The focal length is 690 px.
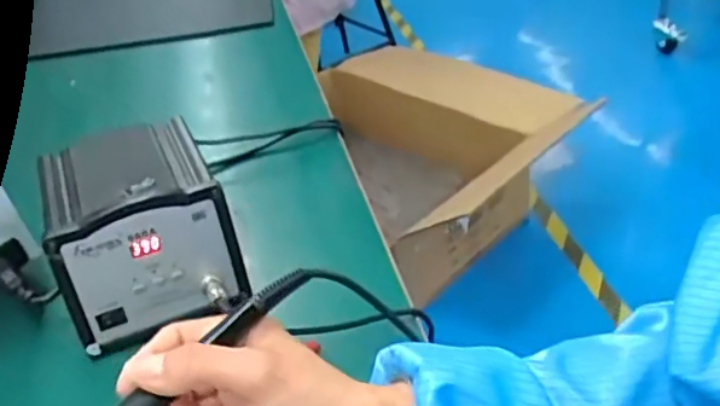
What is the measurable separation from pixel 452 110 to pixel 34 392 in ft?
5.037

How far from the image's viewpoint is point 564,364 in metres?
0.371

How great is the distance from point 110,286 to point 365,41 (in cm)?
233.4

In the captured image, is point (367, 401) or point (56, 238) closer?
point (367, 401)

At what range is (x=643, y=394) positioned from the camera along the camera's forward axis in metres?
0.354

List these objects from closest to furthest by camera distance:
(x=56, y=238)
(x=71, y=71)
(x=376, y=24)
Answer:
(x=56, y=238) → (x=71, y=71) → (x=376, y=24)

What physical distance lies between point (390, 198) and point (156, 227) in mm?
1429

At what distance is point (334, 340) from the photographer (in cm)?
49.7

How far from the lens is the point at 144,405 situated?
0.314m

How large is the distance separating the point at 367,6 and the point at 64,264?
2.170 meters

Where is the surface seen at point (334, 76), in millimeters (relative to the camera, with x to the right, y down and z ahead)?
(-82, -399, 2193)

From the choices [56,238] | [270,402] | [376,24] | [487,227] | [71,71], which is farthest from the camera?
[376,24]

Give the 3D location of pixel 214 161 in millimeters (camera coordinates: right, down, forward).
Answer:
(-154, -44, 734)

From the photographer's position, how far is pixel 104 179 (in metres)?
0.535

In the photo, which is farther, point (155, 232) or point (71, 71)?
point (71, 71)

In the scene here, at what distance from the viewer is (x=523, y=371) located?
354 millimetres

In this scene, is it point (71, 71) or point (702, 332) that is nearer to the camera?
point (702, 332)

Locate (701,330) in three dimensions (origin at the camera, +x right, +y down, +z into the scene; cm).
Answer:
(16.3, 6.1, 33.1)

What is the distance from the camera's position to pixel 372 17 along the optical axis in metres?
2.601

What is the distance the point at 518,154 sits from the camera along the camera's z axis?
175.2 centimetres

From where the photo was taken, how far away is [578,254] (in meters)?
1.718

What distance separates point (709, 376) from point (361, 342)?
0.796 ft

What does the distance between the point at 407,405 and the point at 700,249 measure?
17.2 cm
